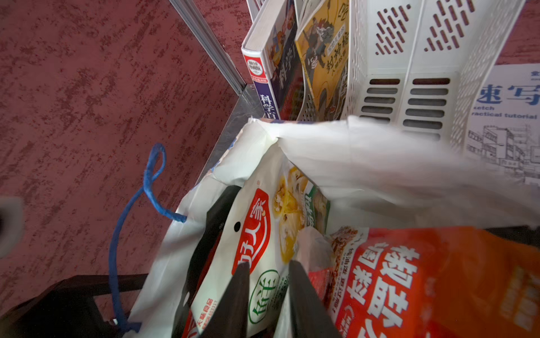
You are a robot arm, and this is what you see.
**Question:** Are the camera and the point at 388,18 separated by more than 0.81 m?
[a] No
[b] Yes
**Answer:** [a]

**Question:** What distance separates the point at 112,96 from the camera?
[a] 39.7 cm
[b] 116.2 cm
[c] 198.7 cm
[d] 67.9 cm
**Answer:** [a]

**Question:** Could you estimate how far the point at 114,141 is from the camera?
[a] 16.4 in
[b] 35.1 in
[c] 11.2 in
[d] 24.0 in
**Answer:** [a]

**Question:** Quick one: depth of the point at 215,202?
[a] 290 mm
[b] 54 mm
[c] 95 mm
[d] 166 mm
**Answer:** [d]

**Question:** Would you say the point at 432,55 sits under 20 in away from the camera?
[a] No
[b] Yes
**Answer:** [b]

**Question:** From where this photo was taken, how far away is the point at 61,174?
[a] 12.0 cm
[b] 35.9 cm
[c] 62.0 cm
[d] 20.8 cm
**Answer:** [b]

